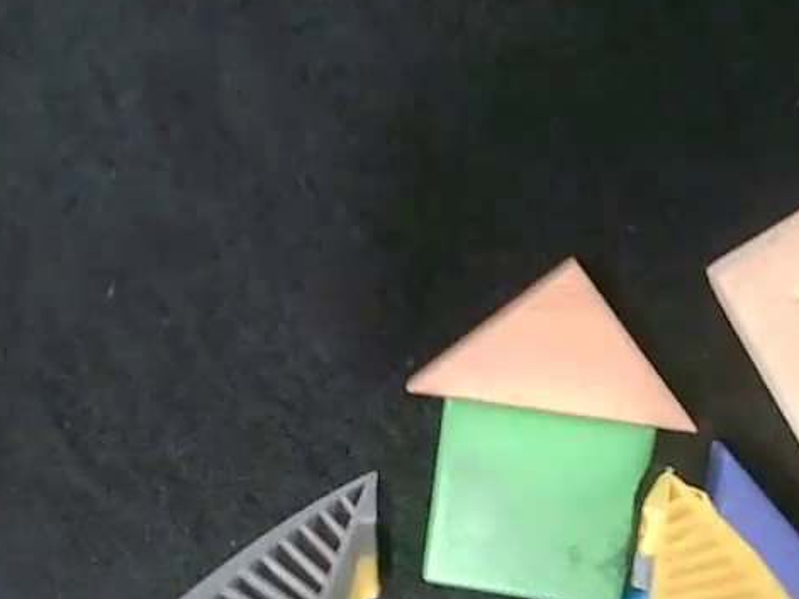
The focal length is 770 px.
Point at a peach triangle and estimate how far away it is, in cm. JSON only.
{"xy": [552, 345], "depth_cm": 12.5}
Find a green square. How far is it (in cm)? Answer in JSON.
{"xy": [530, 509], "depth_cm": 13.2}
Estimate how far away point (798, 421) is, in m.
0.12
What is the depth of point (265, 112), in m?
0.12
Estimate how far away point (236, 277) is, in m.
0.13
